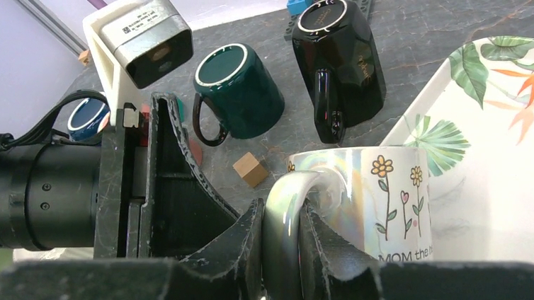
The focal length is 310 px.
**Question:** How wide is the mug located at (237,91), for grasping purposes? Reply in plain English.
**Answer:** Roughly 105 mm.

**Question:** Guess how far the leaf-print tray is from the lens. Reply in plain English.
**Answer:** I'd estimate 275 mm.

